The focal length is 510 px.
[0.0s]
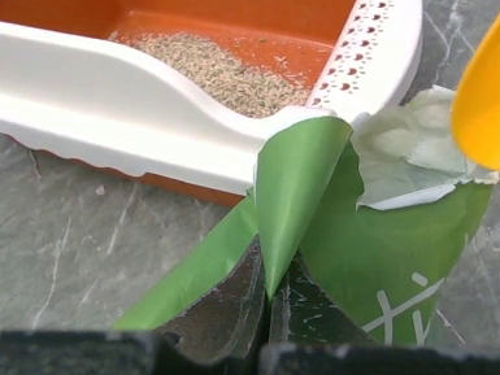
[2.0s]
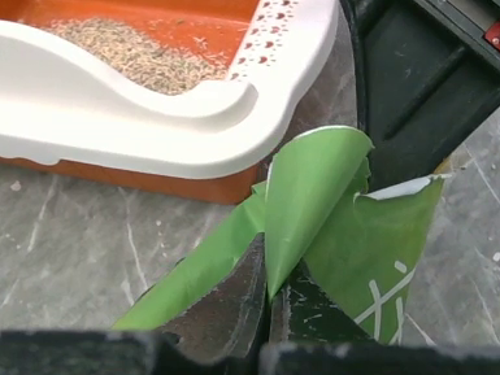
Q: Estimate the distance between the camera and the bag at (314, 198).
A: Maybe 116 mm.
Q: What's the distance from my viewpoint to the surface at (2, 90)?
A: It's roughly 336 mm from the lens.
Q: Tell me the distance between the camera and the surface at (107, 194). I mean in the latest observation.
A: 438 mm, roughly.
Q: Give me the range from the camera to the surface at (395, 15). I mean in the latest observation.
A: The camera is 192 mm from the surface at (395, 15).
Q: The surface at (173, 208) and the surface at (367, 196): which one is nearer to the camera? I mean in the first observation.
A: The surface at (367, 196) is closer.
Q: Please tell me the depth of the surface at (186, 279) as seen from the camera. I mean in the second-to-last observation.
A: Somewhere near 151 mm.
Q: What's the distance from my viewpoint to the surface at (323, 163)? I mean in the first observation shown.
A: That's 119 mm.
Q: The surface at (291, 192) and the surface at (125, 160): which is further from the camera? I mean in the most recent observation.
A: the surface at (125, 160)
